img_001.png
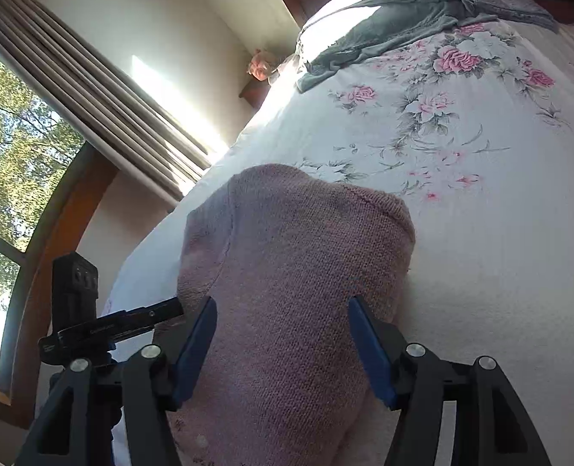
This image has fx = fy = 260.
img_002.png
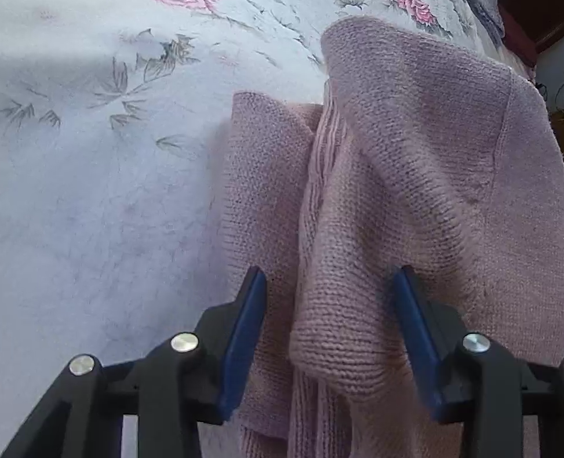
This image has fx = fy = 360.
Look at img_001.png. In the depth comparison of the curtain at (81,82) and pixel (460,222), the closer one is pixel (460,222).
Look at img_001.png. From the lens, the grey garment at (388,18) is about 63.9 cm away.
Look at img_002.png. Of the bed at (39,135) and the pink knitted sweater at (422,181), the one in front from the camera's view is the pink knitted sweater.
